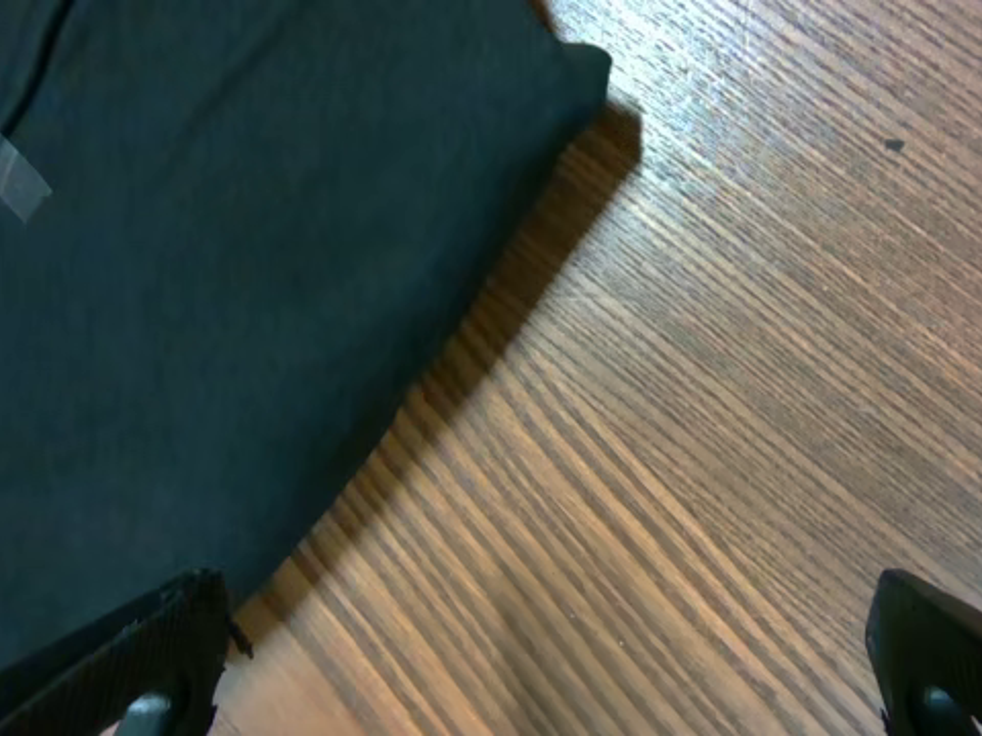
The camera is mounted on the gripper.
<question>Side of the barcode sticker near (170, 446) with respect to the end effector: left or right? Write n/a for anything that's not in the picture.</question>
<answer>n/a</answer>
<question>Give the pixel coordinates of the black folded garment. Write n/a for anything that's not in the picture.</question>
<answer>(185, 287)</answer>
